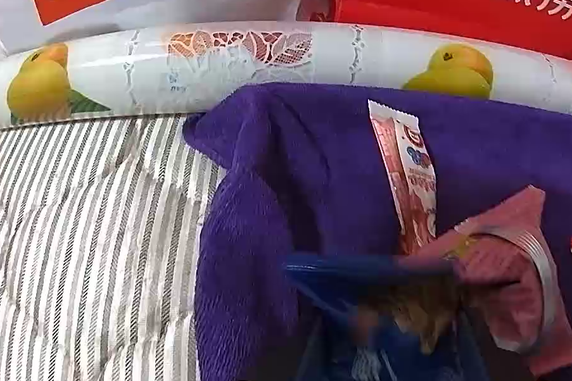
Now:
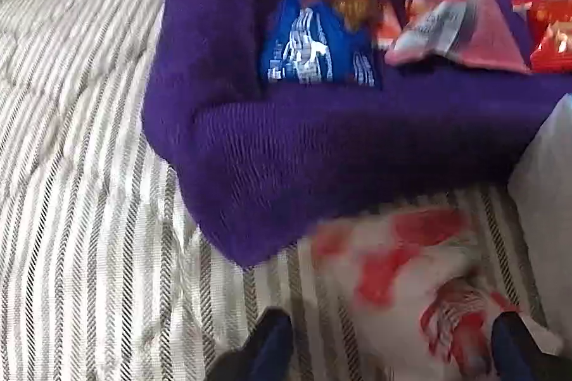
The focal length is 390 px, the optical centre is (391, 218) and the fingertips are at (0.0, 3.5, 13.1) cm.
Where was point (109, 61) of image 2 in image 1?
[128, 329]
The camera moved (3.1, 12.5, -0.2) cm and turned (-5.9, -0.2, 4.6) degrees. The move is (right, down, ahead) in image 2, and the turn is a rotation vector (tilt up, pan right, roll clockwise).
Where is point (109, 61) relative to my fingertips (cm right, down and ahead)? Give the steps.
Same point in image 1: (128, 329)
Lens distortion: too large to triangulate
Depth by eye ≈ 15.1 cm
Right of the camera ≈ -14.6 cm
Down from the camera ≈ -8.2 cm
Offset = (right, down, depth) − fingertips = (-14.6, -8.2, 15.1) − (0.0, 3.5, 13.1) = (-14.6, -11.7, 2.0) cm
Between the fingers? no
